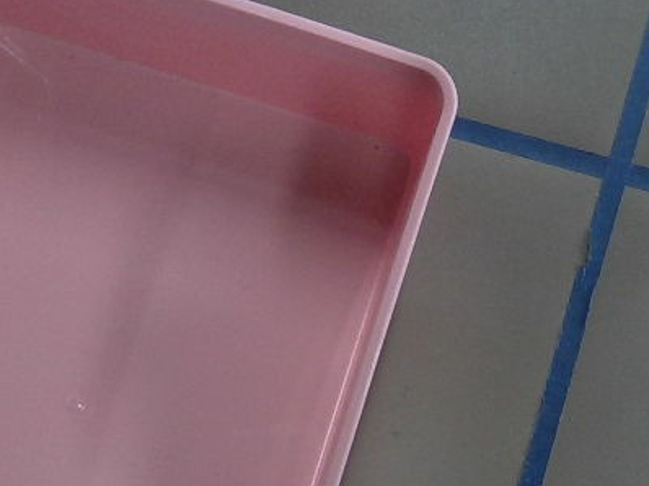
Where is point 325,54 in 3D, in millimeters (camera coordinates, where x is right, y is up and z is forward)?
(0, 66, 264)

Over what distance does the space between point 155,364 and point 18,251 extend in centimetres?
8.1

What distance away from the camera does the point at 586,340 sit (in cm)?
32.9

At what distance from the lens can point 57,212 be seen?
35.4 centimetres

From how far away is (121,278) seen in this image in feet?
1.148

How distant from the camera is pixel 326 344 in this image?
1.112ft

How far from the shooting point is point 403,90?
26.9 centimetres

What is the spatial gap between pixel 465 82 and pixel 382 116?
0.054 m

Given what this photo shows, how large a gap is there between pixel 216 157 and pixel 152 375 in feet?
0.338

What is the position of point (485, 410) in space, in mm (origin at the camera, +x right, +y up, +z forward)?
(72, -75, 332)

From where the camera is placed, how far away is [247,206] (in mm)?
346

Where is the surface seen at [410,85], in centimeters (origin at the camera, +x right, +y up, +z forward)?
(3.0, 5.5, 26.2)

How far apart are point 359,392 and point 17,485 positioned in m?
0.184

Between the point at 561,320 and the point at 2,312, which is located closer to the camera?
the point at 561,320

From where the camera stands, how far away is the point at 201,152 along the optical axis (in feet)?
1.146

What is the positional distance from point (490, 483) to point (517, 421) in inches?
1.19

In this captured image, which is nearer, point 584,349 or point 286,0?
point 584,349

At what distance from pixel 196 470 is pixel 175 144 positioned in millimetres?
148

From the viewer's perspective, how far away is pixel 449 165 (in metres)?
0.340

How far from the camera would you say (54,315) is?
352 mm
